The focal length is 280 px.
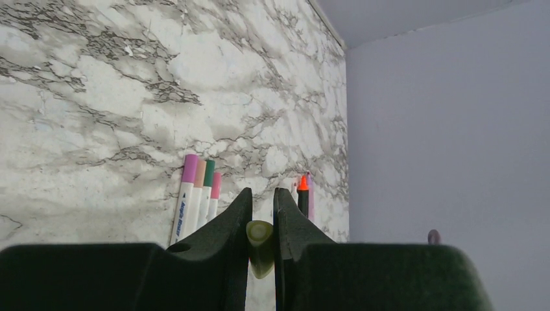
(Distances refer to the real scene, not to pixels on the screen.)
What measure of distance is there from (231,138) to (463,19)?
28.61 inches

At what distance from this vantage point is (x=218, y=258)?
0.06m

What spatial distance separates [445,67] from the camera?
0.72 meters

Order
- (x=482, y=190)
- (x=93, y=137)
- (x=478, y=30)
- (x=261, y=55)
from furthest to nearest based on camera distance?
(x=478, y=30), (x=482, y=190), (x=261, y=55), (x=93, y=137)

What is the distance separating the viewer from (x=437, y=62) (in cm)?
73.6

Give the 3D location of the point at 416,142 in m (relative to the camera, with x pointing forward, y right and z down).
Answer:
(0.737, 0.365, -0.045)

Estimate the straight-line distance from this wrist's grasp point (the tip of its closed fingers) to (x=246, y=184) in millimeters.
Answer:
239

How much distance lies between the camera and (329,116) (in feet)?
2.24

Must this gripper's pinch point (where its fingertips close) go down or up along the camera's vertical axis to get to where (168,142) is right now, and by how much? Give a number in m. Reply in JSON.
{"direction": "up", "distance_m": 0.035}

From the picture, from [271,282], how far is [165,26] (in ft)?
1.19

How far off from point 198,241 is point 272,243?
0.04 m

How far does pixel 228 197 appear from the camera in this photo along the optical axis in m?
0.35

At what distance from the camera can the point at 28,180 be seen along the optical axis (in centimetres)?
18.3

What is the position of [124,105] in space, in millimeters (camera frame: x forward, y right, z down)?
(242, -133, -46)

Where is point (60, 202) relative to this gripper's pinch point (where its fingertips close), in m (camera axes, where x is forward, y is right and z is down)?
(0.049, -0.147, 0.012)

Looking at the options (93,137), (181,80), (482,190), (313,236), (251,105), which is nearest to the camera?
(313,236)

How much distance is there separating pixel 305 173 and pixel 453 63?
0.51 m

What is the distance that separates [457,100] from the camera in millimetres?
699

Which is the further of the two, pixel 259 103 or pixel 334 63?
pixel 334 63

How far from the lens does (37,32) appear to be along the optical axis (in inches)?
7.56

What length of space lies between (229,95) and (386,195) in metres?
0.56

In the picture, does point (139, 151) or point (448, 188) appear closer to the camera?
point (139, 151)

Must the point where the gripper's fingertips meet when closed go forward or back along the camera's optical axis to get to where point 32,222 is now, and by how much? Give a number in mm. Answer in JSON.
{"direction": "forward", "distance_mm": 35}

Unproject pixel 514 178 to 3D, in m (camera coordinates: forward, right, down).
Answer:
(0.622, 0.529, 0.043)

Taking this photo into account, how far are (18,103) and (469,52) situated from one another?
0.86 metres

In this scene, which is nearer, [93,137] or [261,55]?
[93,137]

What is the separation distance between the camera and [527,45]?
641 millimetres
